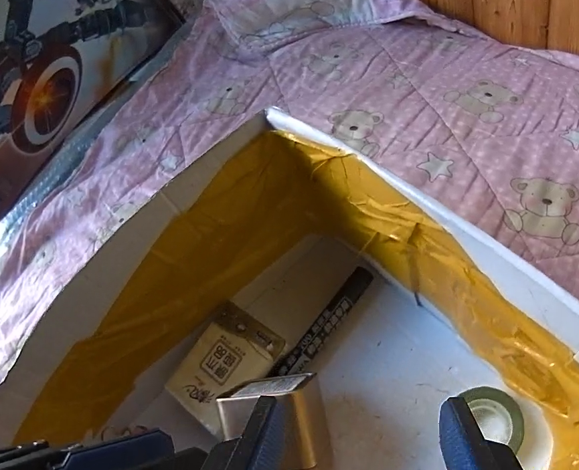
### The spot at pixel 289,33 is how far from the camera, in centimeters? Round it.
Roughly 49 centimeters

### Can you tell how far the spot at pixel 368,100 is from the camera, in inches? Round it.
Roughly 15 inches

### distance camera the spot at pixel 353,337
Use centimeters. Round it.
Roughly 25 centimeters

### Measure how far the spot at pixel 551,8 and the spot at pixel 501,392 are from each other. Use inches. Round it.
Roughly 15 inches

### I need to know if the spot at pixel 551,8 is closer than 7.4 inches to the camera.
No

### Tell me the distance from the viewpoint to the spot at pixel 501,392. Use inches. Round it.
Roughly 8 inches

